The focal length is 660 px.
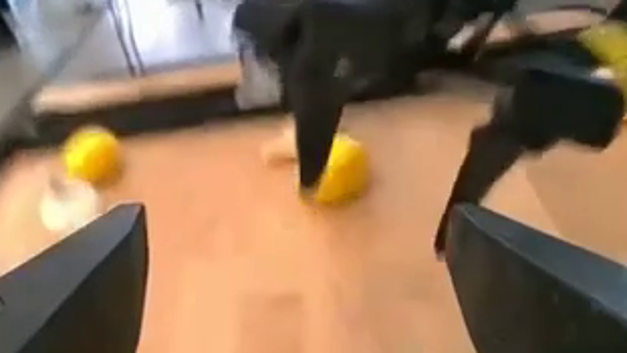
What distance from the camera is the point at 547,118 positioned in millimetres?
270

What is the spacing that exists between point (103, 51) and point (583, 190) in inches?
141.63

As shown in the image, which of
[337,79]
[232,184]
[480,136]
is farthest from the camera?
[232,184]

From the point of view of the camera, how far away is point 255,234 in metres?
0.551

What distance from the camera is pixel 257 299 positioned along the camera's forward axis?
48.6 cm

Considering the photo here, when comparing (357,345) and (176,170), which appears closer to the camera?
(357,345)

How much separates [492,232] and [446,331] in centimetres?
35.7

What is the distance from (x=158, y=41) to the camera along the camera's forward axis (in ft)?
12.202

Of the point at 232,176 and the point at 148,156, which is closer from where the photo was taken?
the point at 232,176

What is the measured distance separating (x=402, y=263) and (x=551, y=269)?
41.8 centimetres

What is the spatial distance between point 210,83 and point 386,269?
0.400 m

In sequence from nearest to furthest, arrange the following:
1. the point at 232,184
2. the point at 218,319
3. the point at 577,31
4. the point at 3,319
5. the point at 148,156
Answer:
the point at 3,319 → the point at 218,319 → the point at 232,184 → the point at 148,156 → the point at 577,31

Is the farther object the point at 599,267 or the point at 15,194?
the point at 15,194

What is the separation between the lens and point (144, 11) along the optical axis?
422.4 cm

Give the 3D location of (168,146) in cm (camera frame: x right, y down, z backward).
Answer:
(-16.1, -3.3, -70.8)

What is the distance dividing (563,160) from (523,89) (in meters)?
0.330

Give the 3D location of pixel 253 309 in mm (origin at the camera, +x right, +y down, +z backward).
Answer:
(-45, 95, -476)

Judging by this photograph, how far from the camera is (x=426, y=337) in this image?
43.5 centimetres

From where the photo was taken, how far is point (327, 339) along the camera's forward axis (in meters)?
0.444

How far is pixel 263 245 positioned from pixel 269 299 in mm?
64

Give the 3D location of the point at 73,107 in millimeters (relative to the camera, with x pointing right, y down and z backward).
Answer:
(-305, -86, -798)

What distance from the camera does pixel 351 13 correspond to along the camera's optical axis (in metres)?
0.256

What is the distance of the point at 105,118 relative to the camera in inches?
30.01
